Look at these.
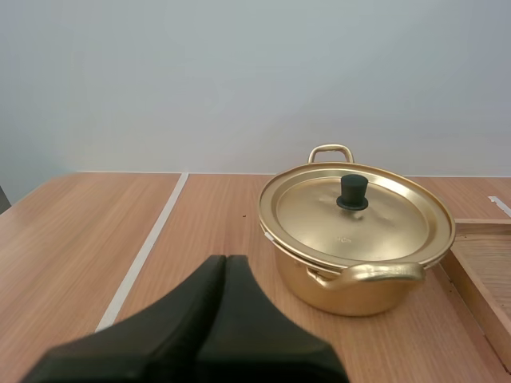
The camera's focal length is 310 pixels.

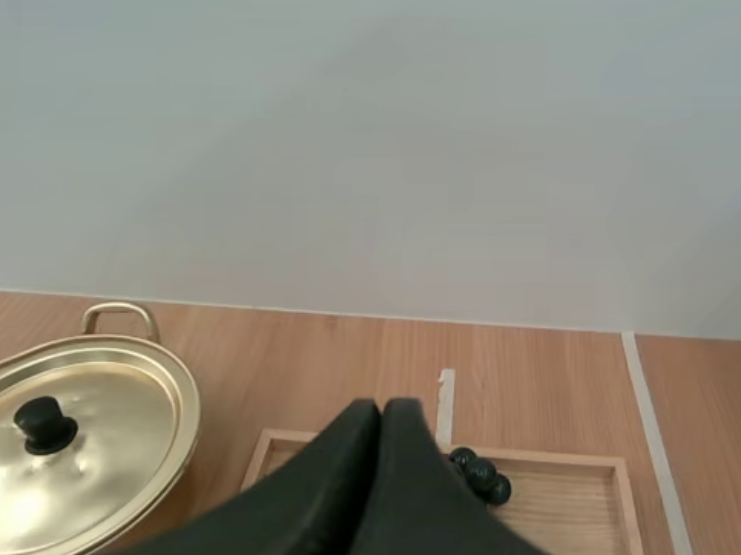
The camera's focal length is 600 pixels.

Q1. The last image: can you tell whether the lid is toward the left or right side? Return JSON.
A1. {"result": "left"}

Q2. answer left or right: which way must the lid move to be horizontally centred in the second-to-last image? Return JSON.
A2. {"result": "left"}

